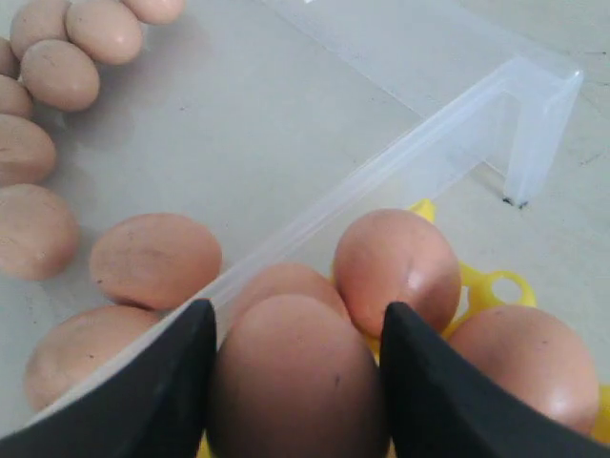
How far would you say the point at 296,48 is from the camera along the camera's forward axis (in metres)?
0.317

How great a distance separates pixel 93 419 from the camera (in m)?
0.068

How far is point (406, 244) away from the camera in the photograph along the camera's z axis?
0.144 m

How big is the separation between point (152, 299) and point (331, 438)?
123 mm

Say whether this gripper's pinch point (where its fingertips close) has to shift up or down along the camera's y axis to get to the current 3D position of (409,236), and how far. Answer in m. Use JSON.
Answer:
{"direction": "up", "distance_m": 0.024}

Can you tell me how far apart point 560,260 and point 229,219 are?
15.7cm

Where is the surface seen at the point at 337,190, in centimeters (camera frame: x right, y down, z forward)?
(1.2, -0.7, 16.7)

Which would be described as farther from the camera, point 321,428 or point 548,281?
point 548,281

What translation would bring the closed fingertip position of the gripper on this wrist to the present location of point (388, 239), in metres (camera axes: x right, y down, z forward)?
(0.027, -0.023, 0.026)

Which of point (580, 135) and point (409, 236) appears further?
point (580, 135)

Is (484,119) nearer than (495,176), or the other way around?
(484,119)

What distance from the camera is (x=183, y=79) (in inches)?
12.58

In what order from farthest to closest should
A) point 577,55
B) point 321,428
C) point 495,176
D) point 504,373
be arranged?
point 577,55 → point 495,176 → point 504,373 → point 321,428

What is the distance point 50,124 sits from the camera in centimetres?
31.8

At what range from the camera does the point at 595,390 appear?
12.1 cm

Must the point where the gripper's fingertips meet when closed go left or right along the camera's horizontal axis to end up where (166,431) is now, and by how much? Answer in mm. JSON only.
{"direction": "left", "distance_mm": 23}

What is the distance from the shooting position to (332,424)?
0.089 metres

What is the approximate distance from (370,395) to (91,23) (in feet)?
0.977

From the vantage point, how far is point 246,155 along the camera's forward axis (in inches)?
10.67

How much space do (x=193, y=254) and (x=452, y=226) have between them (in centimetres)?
11.9

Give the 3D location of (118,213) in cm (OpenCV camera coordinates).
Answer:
(-10.4, 0.2, 26.5)

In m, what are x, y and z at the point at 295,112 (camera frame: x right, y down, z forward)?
(-0.005, -0.059, 0.283)

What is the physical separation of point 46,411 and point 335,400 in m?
0.109

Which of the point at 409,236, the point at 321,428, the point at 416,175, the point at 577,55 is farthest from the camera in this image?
the point at 577,55

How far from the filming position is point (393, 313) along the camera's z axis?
10.9 centimetres

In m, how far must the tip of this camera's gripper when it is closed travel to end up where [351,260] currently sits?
0.036

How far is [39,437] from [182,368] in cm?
2.9
